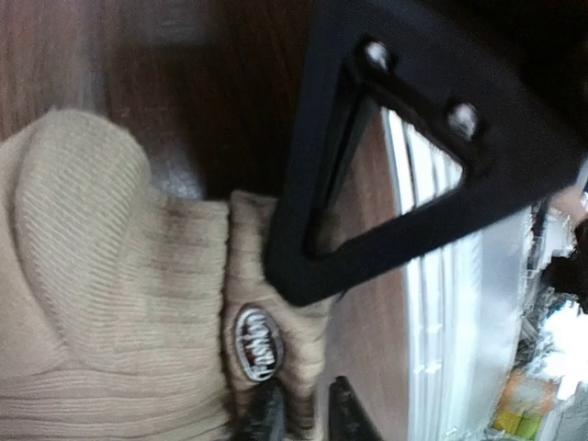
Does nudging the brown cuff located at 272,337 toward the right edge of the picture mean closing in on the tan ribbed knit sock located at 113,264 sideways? no
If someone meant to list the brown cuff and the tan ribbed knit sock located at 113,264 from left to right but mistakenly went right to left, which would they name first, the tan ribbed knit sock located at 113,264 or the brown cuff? the brown cuff
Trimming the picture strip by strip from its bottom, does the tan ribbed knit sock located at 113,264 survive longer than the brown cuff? yes
